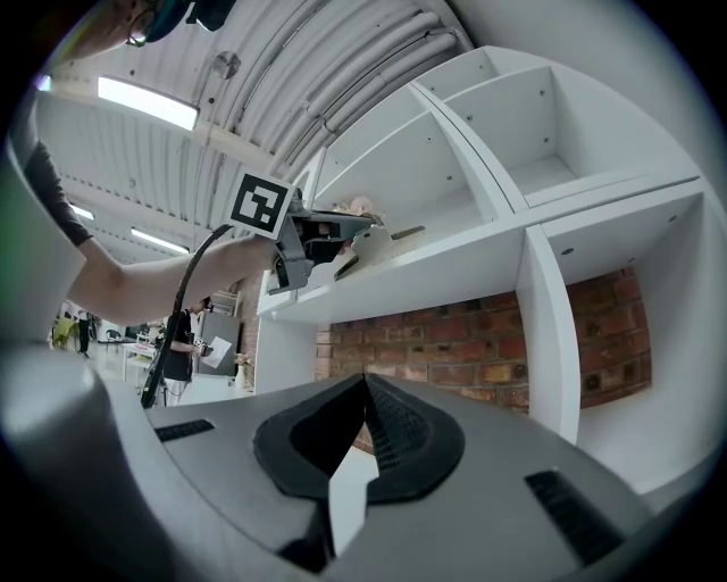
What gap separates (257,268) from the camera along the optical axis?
0.692 feet

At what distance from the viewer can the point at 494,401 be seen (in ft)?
0.981

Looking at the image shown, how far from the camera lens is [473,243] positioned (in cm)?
15.4

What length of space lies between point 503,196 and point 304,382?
0.756 m

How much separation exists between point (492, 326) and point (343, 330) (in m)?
0.531

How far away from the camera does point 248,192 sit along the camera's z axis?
143 millimetres

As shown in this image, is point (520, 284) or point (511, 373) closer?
point (520, 284)

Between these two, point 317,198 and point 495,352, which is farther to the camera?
point 317,198

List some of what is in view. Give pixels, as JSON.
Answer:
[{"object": "rod", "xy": [404, 233]}]

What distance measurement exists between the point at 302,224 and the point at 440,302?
325mm

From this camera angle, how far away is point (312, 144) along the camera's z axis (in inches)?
40.41

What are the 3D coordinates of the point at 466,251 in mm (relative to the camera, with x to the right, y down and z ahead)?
(110, -41, 169)

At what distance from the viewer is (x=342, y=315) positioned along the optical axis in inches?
20.18

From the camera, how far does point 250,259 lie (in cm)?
19.7

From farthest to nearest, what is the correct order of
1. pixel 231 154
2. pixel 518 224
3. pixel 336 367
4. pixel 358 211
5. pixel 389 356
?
pixel 231 154, pixel 336 367, pixel 389 356, pixel 358 211, pixel 518 224

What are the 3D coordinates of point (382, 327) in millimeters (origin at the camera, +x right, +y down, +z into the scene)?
(56, 130, 570)

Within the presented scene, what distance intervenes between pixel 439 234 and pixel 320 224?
0.348m

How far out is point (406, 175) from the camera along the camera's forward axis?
0.395 m
